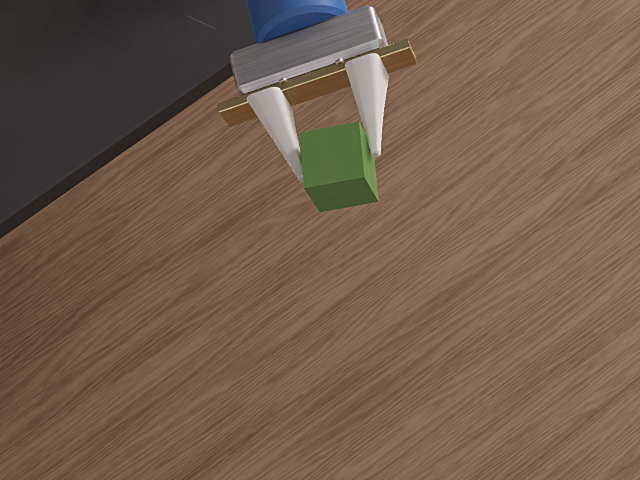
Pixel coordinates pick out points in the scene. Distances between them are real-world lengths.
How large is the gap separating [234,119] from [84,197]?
113.5 cm

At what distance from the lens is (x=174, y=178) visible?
214.1 centimetres

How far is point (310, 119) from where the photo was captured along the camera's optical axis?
7.092 feet

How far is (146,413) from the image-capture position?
206.1 cm

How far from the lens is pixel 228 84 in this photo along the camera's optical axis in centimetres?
217.5

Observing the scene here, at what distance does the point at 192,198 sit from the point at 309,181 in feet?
3.84

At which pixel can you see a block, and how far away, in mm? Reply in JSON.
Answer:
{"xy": [338, 167], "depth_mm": 971}

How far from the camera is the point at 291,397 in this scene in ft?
6.78

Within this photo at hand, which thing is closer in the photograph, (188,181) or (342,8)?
(342,8)

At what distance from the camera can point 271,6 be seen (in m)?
1.01

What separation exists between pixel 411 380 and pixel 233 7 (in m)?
0.86

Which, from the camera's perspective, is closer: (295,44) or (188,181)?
(295,44)

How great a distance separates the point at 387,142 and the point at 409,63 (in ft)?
3.75

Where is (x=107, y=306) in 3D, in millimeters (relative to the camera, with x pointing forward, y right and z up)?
(2097, -251, -79)

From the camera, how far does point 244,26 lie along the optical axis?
4.244 feet

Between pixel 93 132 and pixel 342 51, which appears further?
pixel 93 132

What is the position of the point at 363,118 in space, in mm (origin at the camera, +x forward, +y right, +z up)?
(991, 24, 68)

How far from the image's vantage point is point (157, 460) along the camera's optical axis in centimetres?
204.6
